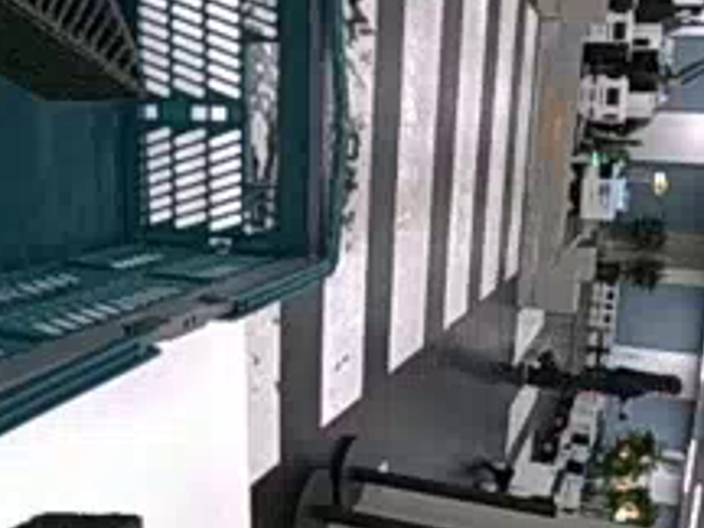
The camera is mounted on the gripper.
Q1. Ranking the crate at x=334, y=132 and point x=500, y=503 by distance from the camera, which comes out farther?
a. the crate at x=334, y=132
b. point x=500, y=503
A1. b.

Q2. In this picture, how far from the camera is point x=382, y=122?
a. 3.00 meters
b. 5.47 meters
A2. a.

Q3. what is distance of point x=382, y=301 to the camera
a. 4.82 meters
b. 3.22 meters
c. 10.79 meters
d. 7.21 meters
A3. b.

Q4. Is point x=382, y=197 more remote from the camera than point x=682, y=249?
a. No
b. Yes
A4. a.

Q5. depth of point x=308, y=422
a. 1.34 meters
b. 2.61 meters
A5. b.

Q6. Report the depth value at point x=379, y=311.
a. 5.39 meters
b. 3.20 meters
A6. b.

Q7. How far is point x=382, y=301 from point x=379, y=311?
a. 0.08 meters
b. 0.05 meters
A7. b.

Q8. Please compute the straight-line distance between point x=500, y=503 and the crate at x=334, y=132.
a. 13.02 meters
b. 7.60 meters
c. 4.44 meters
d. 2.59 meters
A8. d.

